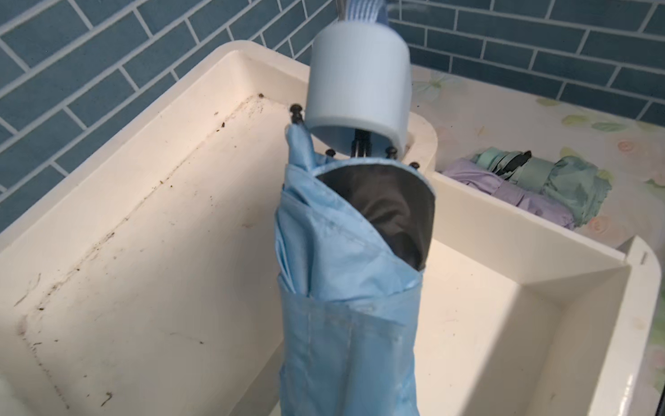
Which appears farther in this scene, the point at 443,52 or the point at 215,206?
the point at 443,52

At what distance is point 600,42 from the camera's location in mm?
489

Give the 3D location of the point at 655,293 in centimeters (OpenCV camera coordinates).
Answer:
(16.8, 4.2, 15.2)

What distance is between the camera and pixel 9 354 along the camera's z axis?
0.167 m

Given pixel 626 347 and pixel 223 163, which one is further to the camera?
pixel 223 163

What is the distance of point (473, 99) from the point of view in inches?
24.03

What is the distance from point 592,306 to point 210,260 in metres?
0.231

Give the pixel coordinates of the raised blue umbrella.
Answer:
(343,329)

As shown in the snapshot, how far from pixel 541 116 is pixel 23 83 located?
757mm

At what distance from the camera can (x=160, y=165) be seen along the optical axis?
24.0 cm

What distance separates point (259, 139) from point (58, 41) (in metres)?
0.344

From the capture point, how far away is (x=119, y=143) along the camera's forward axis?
22.1cm

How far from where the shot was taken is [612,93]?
0.513 metres

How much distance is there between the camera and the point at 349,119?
9.8 centimetres

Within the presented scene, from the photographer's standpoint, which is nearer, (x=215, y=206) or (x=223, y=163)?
(x=215, y=206)

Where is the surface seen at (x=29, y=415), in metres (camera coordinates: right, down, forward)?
(-0.149, 0.095, 0.139)

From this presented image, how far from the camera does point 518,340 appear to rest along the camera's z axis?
0.611ft

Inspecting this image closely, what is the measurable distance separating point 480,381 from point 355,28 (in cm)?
19.0
